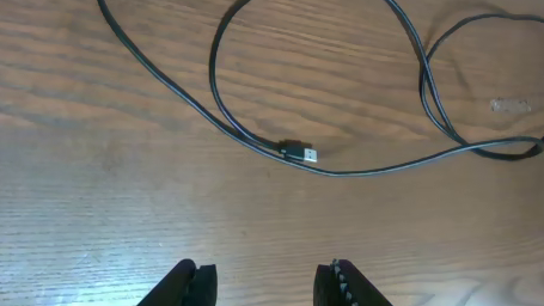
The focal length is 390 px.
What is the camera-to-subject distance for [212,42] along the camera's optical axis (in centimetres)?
31.7

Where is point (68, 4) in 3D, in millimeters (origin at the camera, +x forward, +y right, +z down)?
(269, -144, -106)

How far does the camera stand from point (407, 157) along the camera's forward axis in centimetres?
42.1

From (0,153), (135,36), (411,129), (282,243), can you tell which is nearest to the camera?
(0,153)

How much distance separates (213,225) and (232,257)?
0.04 m

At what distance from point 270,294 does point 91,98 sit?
0.23 m

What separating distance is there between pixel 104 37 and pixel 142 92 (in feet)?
0.16

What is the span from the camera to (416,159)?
1.401ft

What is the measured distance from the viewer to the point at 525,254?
0.53 metres

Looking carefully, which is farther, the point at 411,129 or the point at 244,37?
the point at 411,129

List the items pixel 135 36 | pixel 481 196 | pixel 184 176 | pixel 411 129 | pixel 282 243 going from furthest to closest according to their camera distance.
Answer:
1. pixel 481 196
2. pixel 411 129
3. pixel 282 243
4. pixel 184 176
5. pixel 135 36

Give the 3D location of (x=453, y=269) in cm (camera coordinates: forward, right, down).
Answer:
(47.1, 21.8, 14.0)

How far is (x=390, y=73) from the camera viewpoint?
40.1 cm

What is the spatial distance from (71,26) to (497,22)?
0.47 m

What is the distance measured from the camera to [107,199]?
29.3 cm

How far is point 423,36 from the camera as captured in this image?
1.368 feet

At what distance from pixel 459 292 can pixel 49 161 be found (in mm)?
469

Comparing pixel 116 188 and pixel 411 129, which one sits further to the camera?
pixel 411 129

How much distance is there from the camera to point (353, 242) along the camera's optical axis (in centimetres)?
40.0

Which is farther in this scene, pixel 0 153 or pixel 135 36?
pixel 135 36

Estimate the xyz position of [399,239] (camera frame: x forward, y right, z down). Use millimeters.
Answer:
(427, 139, 94)

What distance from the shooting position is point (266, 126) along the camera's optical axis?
0.34m

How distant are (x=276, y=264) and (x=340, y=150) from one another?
125 mm
